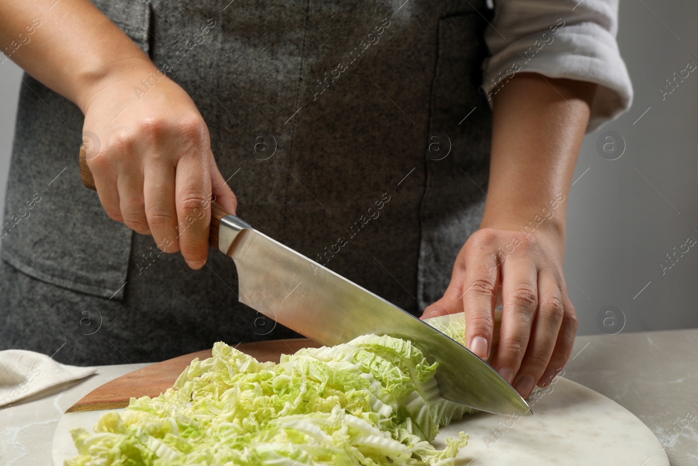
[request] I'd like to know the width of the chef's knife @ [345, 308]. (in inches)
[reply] 1.7 in.
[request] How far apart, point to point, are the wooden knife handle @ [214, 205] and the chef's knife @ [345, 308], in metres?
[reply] 0.105 m.
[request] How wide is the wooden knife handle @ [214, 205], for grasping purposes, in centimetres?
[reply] 2.7 cm.
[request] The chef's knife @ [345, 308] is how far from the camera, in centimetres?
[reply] 52.5 cm.
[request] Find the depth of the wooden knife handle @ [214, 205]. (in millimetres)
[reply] 522 mm.
